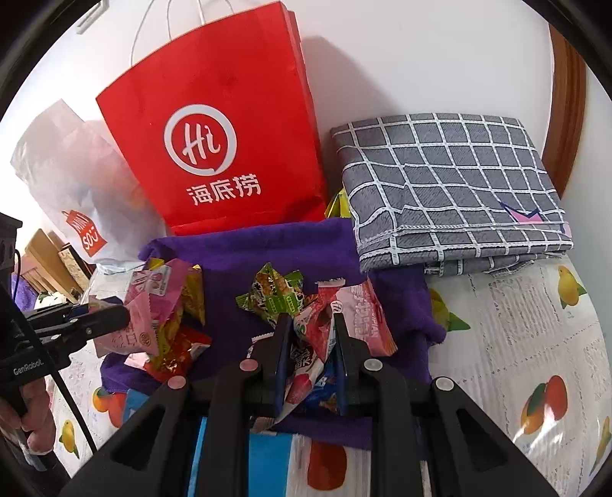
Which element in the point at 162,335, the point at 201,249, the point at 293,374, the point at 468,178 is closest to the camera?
the point at 293,374

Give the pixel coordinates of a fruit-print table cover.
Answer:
(528, 314)

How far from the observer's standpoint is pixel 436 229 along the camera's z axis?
194 mm

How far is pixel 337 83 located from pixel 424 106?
0.431 feet

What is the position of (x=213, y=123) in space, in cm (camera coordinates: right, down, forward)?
(-9.3, -13.0, 18.2)

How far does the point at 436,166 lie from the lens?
0.827ft

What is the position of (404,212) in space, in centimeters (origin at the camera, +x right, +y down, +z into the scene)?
(8.7, -4.4, 20.6)

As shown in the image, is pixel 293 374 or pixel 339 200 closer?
pixel 293 374

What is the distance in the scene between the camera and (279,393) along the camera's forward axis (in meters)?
0.071

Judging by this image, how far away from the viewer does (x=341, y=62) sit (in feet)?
0.750

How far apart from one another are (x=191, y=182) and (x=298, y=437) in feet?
0.888

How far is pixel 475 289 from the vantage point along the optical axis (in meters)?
0.207

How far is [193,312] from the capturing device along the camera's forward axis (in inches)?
9.03

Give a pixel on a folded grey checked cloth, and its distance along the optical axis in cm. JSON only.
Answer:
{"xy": [451, 184], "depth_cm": 23.1}

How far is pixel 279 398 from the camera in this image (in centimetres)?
7.0

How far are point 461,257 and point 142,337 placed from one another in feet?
0.915

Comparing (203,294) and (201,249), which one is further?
(201,249)

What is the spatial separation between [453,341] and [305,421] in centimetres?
14.8

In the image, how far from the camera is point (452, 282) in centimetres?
21.6
